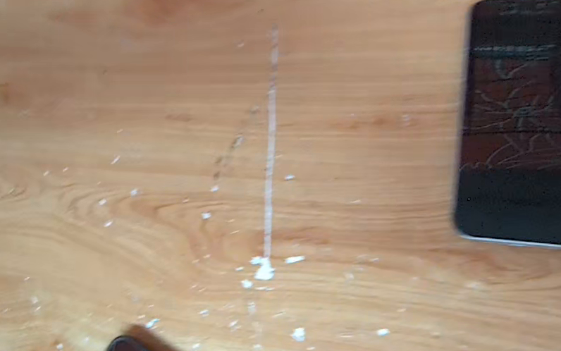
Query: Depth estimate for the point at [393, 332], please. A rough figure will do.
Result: Approximately 262 mm
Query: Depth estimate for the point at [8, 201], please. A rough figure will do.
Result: Approximately 393 mm
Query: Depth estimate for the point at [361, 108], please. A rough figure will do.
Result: Approximately 318 mm
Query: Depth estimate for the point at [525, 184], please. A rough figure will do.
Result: Approximately 259 mm
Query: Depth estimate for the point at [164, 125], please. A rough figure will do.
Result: Approximately 368 mm
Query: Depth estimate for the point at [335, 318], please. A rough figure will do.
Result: Approximately 275 mm
